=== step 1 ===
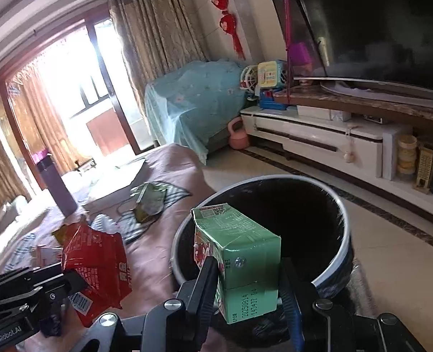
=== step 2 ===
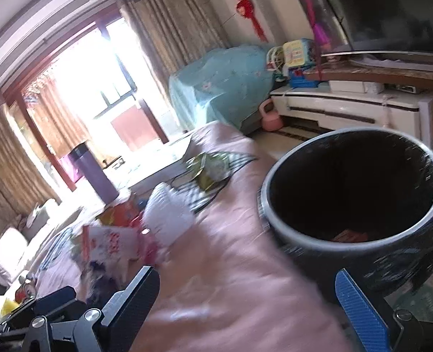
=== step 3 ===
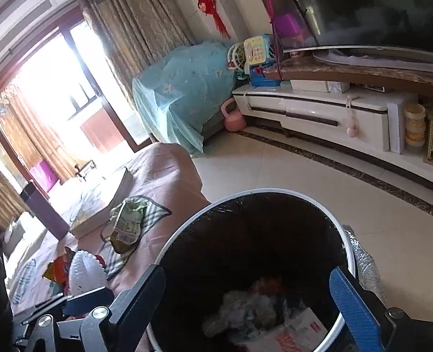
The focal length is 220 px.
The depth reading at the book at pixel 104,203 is 44 centimeters.
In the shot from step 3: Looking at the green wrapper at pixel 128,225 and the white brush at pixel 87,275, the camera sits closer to the white brush.
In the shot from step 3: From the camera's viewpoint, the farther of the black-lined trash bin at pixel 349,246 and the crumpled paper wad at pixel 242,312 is the crumpled paper wad.
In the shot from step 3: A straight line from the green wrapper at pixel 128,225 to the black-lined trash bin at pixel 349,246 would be 32 centimeters long.
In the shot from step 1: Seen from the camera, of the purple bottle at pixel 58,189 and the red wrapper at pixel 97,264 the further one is the purple bottle.
